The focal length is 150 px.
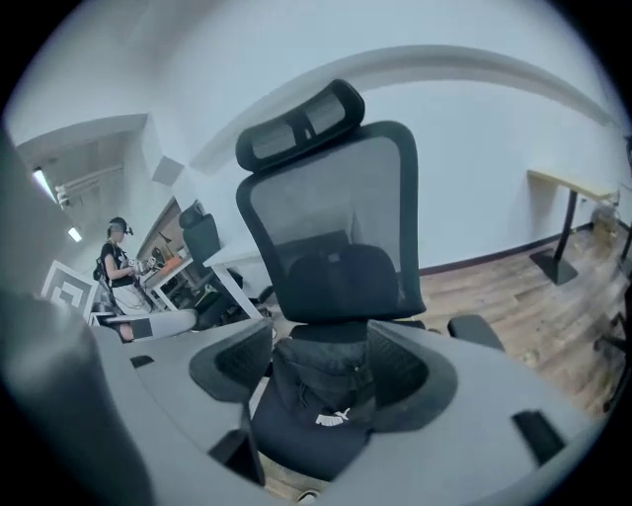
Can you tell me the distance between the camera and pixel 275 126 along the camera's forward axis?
34.4 cm

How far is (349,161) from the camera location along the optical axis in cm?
32.7

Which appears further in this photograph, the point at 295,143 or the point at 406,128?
the point at 295,143

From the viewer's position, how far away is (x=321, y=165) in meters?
0.35

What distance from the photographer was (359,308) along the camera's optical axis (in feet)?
1.37

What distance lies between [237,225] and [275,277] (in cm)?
95.1

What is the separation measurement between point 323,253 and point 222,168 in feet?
3.76

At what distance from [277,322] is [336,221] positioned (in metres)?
1.06

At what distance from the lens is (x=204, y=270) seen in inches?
42.77

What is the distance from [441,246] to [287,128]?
1.12 meters

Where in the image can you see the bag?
[322,399]

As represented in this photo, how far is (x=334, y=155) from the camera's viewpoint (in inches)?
12.98

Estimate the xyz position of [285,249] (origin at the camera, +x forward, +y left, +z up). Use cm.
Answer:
(44.7, 9.6, 0.5)

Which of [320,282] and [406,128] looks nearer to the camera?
[406,128]

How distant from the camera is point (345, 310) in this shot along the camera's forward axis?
43.4cm

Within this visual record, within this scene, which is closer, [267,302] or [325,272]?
[325,272]

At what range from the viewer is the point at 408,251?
0.33m

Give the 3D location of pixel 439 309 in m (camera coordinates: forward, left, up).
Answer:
(0.740, -0.765, -0.366)
